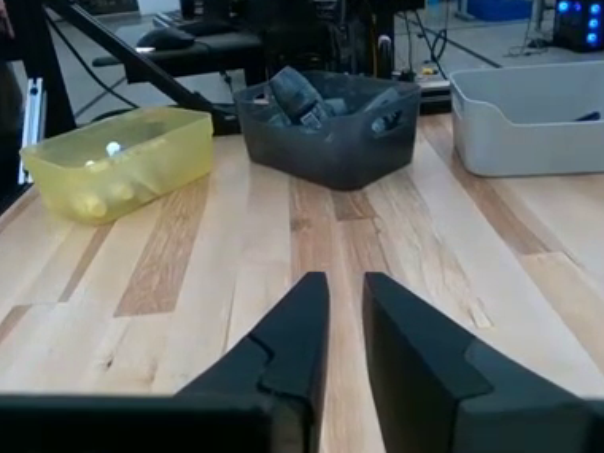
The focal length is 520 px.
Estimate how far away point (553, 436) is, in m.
0.040
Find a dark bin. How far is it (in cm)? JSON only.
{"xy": [339, 154], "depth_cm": 51.5}
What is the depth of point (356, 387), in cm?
30.1
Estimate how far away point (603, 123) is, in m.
0.490
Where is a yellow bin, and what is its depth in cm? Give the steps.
Pixel: (116, 162)
Edge pixels: (40, 193), (212, 133)
Apparent size = sqrt((212 - 40)**2 + (193 - 133)**2) = 182 px
Physical size ~ 19.4 cm
Distance = focal length * physical size / apparent size = 520 * 19.4 / 182 = 55.4 cm
